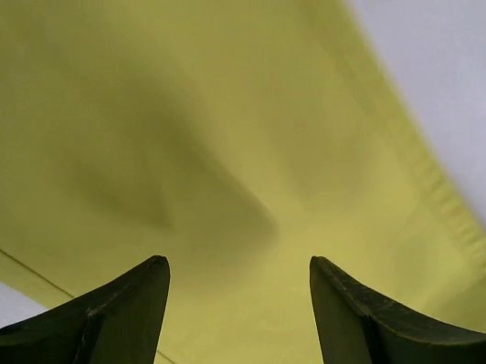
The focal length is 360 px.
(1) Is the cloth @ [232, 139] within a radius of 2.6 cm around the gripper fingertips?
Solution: no
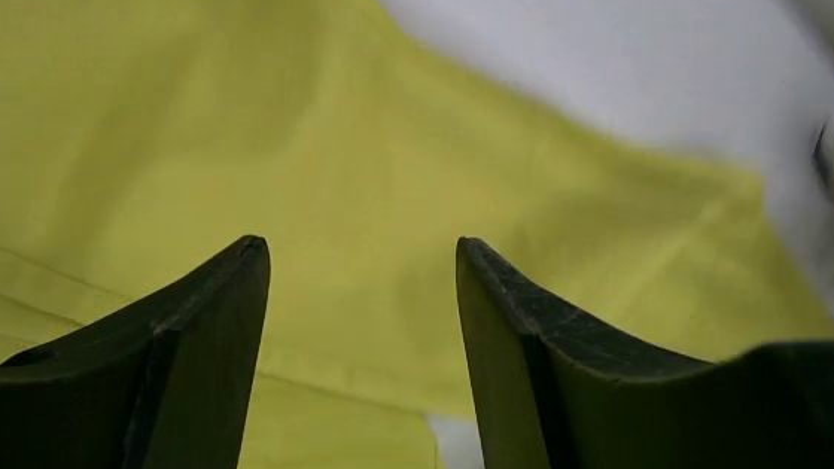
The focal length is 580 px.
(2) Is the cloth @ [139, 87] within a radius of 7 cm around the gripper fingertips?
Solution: no
